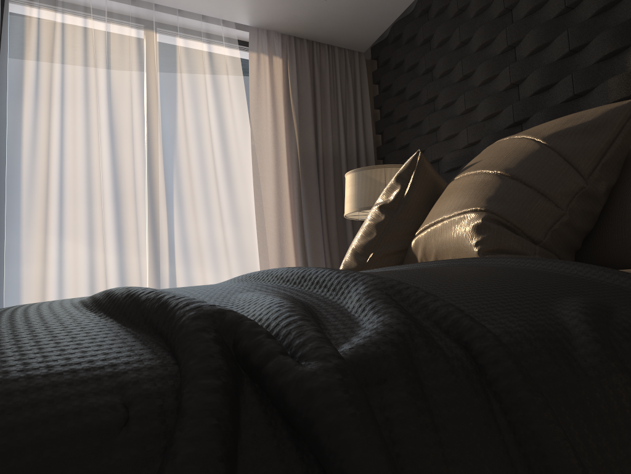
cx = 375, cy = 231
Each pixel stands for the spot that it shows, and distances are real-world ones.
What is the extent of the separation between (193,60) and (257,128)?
1.95 feet

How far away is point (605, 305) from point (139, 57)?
3622 mm

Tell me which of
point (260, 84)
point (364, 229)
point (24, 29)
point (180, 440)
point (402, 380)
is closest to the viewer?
point (180, 440)

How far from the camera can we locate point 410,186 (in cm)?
154

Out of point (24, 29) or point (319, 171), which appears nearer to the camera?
point (24, 29)

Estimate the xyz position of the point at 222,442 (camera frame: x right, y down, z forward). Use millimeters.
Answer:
(-66, 92, 236)

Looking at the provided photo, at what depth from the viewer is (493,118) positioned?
290 cm

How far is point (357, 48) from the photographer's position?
4266 millimetres

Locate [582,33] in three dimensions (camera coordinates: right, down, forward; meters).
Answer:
(0.88, -0.84, 2.30)

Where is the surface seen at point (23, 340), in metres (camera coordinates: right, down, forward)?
(-0.20, 0.06, 0.31)

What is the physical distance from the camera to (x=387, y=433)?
0.90 feet

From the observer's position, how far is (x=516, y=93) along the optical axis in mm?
2744

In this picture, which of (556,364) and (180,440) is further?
(556,364)

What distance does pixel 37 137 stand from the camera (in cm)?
301

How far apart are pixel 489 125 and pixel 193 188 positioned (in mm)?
1908

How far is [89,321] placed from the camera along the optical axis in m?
0.36

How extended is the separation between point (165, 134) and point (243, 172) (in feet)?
1.78

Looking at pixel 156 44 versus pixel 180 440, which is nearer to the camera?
pixel 180 440

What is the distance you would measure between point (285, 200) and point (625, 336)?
3.47 metres

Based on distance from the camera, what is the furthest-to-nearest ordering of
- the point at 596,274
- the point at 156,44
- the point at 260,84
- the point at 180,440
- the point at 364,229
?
the point at 260,84 → the point at 156,44 → the point at 364,229 → the point at 596,274 → the point at 180,440

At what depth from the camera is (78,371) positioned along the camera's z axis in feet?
0.85

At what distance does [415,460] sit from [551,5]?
8.57 feet

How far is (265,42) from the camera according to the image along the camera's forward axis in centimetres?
390
